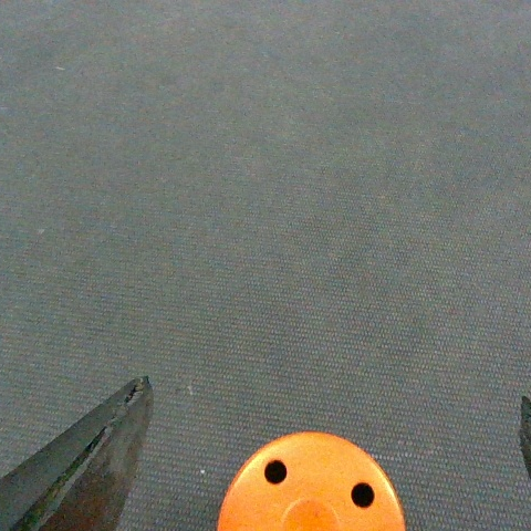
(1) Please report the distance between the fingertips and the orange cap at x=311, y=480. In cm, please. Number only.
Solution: 2.8
